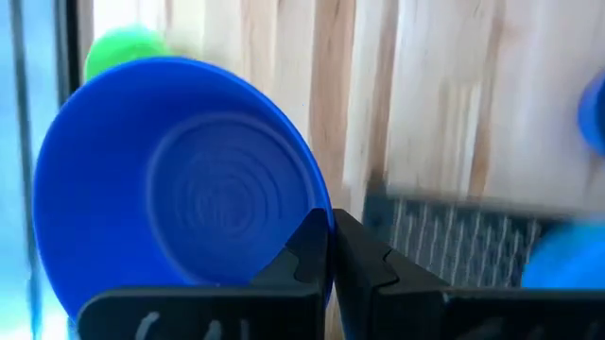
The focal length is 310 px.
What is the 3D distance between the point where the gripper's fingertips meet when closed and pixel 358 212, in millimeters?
247

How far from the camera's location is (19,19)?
42.9 cm

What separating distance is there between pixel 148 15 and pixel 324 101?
0.255 meters

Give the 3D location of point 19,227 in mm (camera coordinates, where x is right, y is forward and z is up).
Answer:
(-441, 469, -84)

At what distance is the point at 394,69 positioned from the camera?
327mm

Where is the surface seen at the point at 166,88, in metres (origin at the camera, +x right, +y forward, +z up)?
(-0.054, 0.119, 0.033)

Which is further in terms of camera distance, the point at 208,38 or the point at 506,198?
the point at 208,38

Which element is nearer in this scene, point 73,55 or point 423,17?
point 423,17

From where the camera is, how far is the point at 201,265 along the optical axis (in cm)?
15.1

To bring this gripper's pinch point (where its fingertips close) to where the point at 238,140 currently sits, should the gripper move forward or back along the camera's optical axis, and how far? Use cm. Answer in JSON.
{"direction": "forward", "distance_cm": 3.0}

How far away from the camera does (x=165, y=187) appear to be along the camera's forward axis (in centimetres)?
14.8

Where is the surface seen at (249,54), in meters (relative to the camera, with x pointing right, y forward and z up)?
(-0.066, 0.363, 0.141)

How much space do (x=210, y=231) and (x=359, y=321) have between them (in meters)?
0.099

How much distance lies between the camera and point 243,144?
0.139 meters

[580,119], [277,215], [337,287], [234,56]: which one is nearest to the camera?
[337,287]

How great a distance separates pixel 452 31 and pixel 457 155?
127mm

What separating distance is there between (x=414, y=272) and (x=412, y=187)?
0.939 feet

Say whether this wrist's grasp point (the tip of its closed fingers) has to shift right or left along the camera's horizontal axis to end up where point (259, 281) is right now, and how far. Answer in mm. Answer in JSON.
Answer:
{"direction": "left", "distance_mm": 19}

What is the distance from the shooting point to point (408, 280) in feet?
0.197

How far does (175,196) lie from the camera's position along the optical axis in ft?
0.488

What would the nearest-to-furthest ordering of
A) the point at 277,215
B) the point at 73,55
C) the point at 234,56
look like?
the point at 277,215 < the point at 234,56 < the point at 73,55

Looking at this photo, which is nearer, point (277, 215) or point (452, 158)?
point (277, 215)

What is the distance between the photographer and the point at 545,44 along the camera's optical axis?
0.964 feet

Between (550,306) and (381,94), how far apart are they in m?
0.319

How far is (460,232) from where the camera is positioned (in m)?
0.306

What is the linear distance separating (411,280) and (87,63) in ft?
1.410

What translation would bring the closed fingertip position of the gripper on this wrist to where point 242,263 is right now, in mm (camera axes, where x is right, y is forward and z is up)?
(-40, 39, -25)
